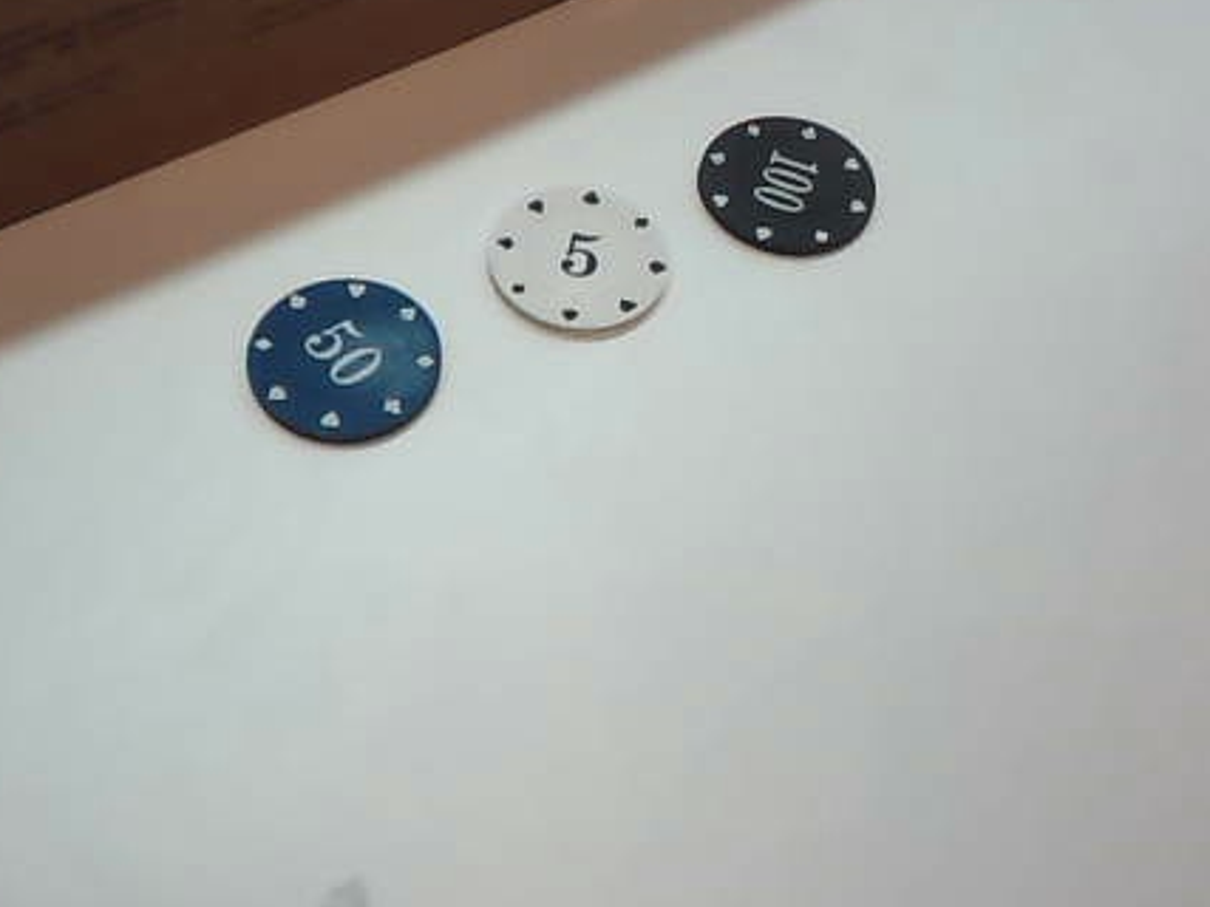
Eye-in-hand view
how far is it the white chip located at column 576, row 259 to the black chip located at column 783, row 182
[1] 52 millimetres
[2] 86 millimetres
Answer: 1
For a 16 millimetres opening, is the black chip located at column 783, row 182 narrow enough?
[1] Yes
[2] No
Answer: 2
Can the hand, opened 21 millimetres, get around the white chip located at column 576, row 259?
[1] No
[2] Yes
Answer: 1
